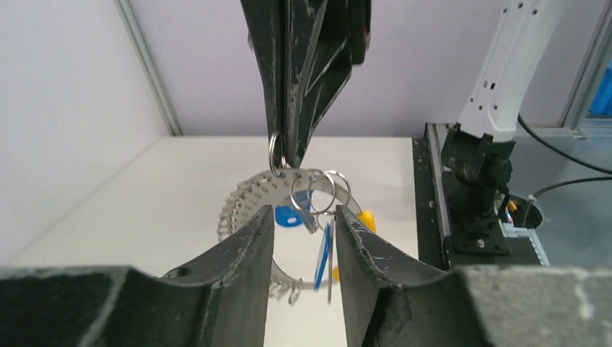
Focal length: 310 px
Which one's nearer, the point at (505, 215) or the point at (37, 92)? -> the point at (505, 215)
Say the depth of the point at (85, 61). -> roughly 675 millimeters
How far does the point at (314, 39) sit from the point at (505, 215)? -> roughly 486 millimeters
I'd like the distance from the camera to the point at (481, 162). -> roughly 410 millimeters
